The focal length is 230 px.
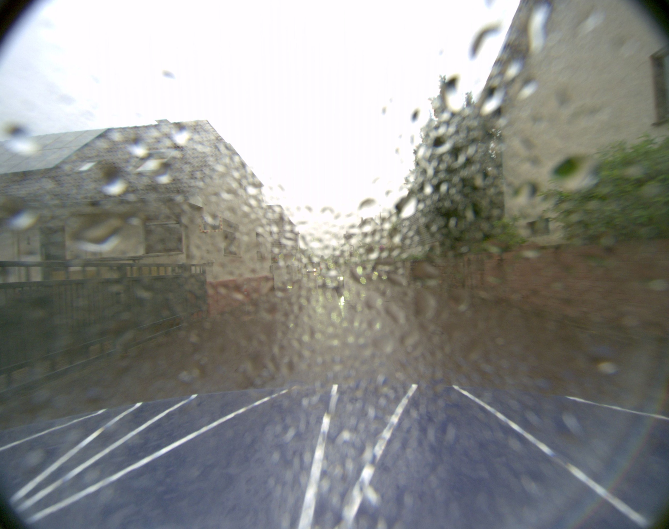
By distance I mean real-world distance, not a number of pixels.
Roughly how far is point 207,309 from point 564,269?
28.8 ft

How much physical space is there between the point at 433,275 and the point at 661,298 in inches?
294

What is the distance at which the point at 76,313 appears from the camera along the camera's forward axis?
3611 millimetres

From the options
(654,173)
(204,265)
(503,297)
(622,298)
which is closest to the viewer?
(654,173)

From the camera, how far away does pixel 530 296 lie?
5.48 meters

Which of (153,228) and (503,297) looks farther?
(153,228)

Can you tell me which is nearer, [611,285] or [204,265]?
[611,285]

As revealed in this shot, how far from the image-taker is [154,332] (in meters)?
5.02

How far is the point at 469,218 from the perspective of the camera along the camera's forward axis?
8.06 meters

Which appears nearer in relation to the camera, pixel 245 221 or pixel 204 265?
pixel 204 265

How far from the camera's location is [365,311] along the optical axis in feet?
26.6

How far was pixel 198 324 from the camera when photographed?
6690mm

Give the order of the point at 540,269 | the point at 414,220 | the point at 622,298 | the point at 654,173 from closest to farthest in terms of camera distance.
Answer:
the point at 654,173 → the point at 622,298 → the point at 540,269 → the point at 414,220

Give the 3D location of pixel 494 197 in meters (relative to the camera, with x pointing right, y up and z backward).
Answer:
(5.60, 2.43, -8.28)

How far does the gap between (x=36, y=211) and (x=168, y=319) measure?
17.2ft

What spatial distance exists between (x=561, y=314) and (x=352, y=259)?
1633 inches

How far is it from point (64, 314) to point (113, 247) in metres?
5.04

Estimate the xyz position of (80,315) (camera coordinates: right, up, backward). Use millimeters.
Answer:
(-3959, -751, -3644)

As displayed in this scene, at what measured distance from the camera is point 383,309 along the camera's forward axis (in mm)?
8014

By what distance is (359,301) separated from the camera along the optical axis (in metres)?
10.2

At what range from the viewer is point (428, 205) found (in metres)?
8.83

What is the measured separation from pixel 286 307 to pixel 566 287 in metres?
8.34

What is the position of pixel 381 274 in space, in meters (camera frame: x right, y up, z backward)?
(5.03, -0.85, -25.68)
